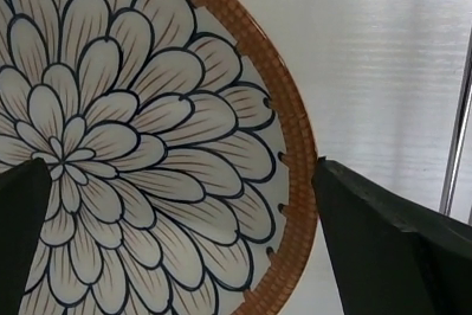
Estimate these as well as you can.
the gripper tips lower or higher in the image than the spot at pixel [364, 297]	higher
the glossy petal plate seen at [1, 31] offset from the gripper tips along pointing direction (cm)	5.4
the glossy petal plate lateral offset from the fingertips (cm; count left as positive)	6.8
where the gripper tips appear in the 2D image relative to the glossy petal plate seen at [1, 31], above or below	below
